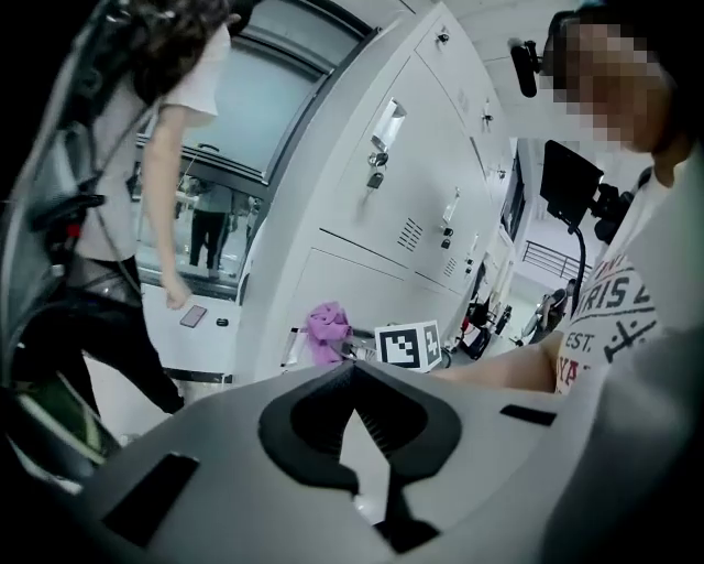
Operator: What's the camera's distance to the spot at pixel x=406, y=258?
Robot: roughly 15.3 inches
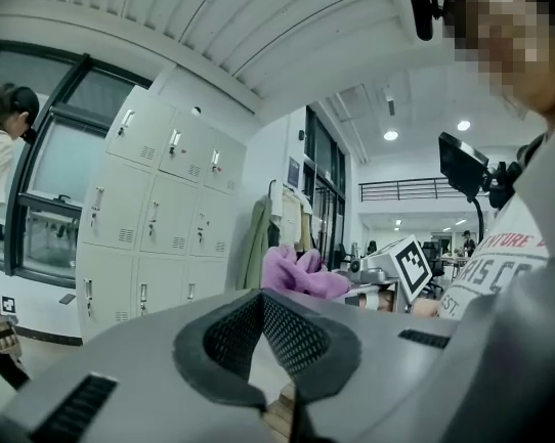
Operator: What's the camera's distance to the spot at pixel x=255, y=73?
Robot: roughly 54.0 inches
